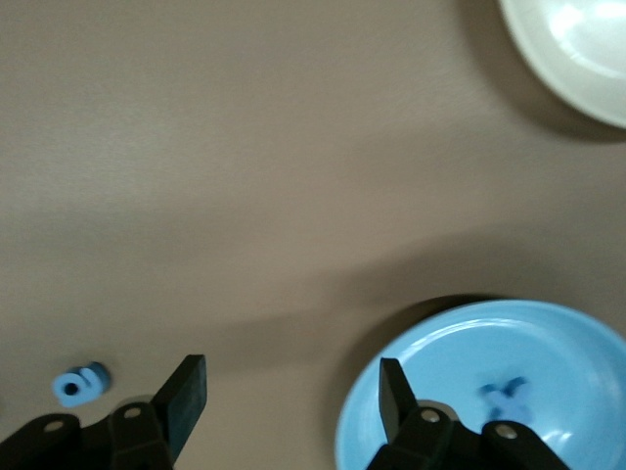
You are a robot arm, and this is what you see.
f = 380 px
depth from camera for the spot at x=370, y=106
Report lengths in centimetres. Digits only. 21.9
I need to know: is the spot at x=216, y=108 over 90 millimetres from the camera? Yes.
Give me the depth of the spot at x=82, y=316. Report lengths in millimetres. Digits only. 250
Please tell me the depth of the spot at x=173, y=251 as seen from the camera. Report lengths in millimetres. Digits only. 239
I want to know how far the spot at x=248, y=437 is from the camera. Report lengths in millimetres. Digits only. 269
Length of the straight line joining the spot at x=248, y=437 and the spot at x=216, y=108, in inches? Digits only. 8.8
